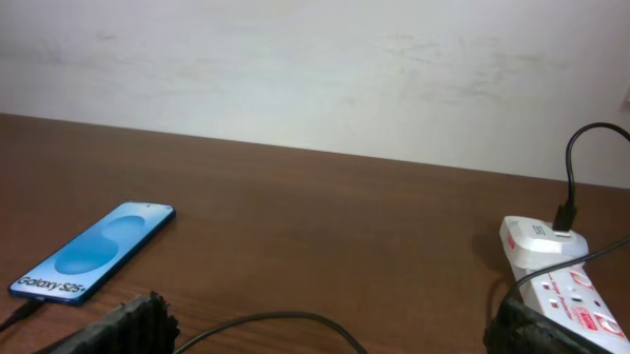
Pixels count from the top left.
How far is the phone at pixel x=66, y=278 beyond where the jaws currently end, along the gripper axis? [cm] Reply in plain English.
Looking down the gripper's axis, the fingertips are behind the phone at pixel x=66, y=278 by 18.1 centimetres.

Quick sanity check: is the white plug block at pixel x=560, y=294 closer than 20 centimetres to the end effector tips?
No

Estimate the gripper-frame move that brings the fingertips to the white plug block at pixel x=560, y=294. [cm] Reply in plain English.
Using the gripper's own axes, the move from the fingertips to the white plug block at pixel x=560, y=294 is 20.6 centimetres to the right, 14.5 centimetres down and 17.1 centimetres forward.

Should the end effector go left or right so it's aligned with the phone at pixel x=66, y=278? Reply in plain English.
In this image, the phone at pixel x=66, y=278 sits on the gripper's left.

